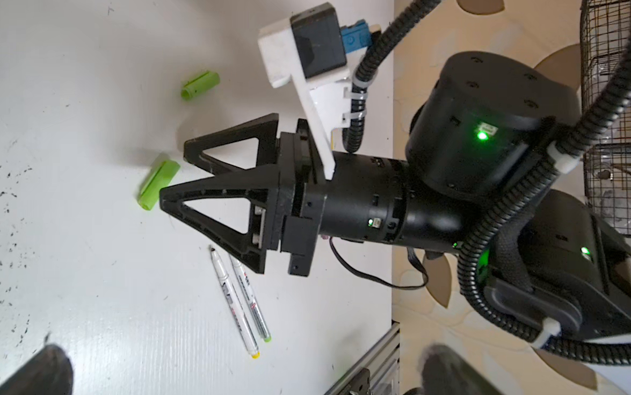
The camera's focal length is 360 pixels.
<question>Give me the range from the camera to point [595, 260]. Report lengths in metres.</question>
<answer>roughly 0.255 m</answer>
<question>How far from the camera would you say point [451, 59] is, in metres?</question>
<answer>roughly 0.215 m</answer>
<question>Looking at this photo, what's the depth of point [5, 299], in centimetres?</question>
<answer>roughly 17.5 cm</answer>
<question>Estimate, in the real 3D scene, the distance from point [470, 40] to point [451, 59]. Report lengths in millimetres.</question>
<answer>roughly 655 mm</answer>
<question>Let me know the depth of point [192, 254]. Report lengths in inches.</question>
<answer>roughly 11.7 in</answer>
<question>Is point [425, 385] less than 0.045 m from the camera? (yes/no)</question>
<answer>no</answer>
